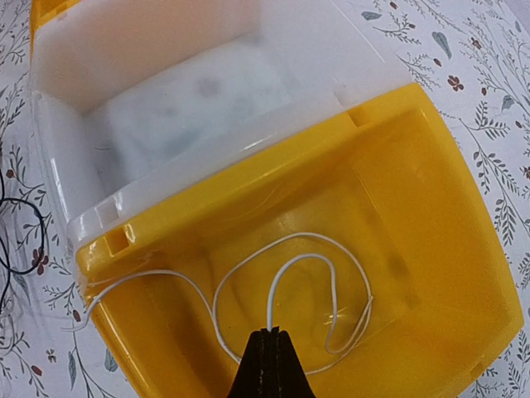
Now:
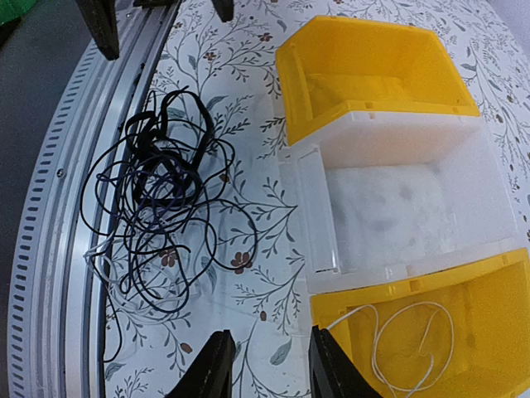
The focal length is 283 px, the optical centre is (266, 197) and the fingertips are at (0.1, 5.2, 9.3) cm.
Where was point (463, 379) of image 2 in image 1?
[402, 329]
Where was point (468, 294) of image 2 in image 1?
[364, 194]
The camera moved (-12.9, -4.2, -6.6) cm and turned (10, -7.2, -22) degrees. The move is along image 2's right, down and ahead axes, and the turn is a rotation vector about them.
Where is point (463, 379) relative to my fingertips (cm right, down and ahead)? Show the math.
Same point in image 1: (402, 329)
Lens distortion: too large to triangulate
Estimated depth ≈ 17.5 cm
Right of the camera ≈ 17.9 cm
Down from the camera ≈ 16.5 cm
Offset = (right, down, depth) − fingertips = (17.9, 16.5, 17.5) − (0.1, 5.2, 9.3) = (17.8, 11.3, 8.2) cm
Between the fingers? no
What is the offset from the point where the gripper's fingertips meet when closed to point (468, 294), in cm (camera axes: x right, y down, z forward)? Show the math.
Same point in image 1: (364, 194)
Lens distortion: too large to triangulate
Estimated depth ≈ 21.7 cm
Right of the camera ≈ 19.9 cm
Down from the camera ≈ 9.6 cm
Offset = (right, down, depth) − fingertips = (19.9, 9.6, 21.7) − (0.1, 5.2, 9.3) = (19.8, 4.4, 12.4) cm
Between the fingers? no
